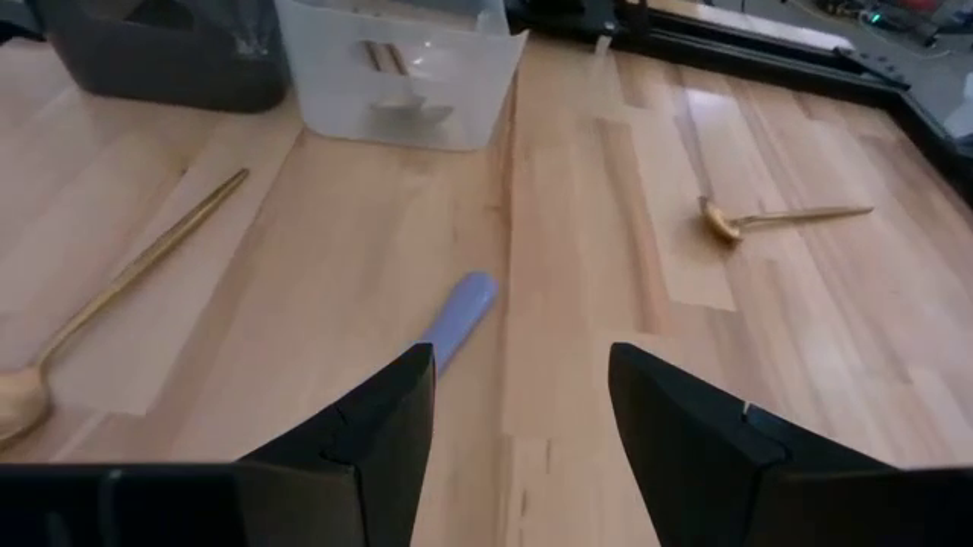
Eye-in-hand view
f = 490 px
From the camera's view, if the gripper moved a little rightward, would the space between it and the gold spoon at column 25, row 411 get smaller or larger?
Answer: larger
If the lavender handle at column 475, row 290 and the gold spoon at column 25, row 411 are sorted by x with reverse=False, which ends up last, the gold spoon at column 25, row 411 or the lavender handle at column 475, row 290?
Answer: the lavender handle
